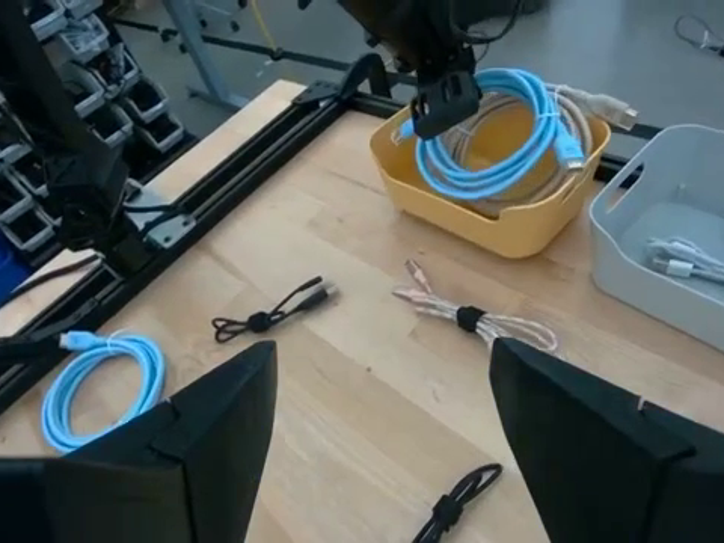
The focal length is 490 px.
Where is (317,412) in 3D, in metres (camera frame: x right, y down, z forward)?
(-0.039, 0.122, 0.420)

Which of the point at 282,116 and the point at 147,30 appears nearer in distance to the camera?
the point at 282,116

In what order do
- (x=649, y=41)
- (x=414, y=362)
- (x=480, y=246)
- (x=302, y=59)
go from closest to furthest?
(x=414, y=362) < (x=480, y=246) < (x=649, y=41) < (x=302, y=59)

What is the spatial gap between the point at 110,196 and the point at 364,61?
408mm

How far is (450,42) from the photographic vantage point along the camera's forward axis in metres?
0.41

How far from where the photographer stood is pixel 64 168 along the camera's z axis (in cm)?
46.2

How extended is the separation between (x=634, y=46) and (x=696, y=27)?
234 millimetres

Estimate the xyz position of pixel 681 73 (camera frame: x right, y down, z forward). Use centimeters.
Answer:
(119.0, -74.3, 188.5)

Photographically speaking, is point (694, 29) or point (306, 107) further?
point (694, 29)

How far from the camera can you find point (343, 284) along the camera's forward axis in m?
0.51

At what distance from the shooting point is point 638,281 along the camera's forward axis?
0.38 m

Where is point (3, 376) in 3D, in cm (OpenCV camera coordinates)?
(-40.2, 11.8, 52.1)

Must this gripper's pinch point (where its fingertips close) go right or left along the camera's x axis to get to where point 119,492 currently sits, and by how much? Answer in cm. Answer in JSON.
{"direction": "left", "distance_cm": 2.7}

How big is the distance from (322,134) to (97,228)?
0.33 meters

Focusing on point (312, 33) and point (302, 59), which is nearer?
point (302, 59)

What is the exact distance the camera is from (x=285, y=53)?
2.64 meters

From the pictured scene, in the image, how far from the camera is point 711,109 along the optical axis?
5.655 feet

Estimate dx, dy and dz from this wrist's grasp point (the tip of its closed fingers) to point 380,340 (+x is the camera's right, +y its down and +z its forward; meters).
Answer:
(0.012, 0.044, 0.342)

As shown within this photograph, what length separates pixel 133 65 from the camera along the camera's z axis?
199.5 centimetres

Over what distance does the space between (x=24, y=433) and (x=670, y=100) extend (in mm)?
2112

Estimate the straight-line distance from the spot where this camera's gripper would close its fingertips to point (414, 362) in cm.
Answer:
32.8

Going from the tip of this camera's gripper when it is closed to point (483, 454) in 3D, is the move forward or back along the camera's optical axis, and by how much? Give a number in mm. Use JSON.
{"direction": "forward", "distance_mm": 258}

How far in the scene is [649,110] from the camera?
1.80 metres

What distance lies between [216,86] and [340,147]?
220.7cm

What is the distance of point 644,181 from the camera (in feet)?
1.40

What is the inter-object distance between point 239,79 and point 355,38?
693mm

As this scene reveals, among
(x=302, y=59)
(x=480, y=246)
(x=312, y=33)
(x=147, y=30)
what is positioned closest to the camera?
(x=480, y=246)
